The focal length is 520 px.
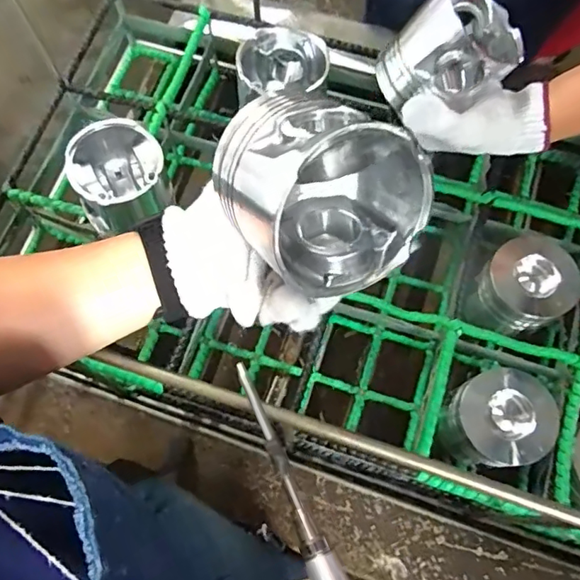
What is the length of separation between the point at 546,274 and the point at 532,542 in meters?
0.28

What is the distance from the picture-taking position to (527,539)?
535 mm

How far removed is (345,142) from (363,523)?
0.42 metres

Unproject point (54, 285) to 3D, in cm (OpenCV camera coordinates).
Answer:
(-14.8, -0.2, 32.1)

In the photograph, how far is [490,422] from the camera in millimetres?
525

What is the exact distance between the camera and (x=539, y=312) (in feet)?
1.82

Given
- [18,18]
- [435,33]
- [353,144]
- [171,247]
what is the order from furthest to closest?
1. [18,18]
2. [435,33]
3. [171,247]
4. [353,144]

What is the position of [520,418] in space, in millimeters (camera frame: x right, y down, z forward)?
(227, 128, 510)

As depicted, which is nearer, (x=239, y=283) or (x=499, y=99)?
(x=239, y=283)

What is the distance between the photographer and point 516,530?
1.785 ft

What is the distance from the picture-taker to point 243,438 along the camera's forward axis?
56.4 cm

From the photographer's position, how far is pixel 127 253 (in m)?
0.34

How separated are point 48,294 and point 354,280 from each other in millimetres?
189

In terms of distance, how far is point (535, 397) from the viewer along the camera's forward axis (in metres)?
0.50

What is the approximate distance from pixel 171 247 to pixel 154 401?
0.32 m

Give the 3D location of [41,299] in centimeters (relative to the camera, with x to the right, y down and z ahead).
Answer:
(-15.5, 0.7, 31.7)

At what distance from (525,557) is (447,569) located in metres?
0.08

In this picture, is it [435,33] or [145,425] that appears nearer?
[435,33]

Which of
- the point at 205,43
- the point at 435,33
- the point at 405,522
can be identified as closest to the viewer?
the point at 435,33

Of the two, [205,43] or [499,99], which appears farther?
[205,43]

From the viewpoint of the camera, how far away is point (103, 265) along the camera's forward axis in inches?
13.13

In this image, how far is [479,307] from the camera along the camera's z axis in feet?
2.04

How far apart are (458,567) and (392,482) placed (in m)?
0.10
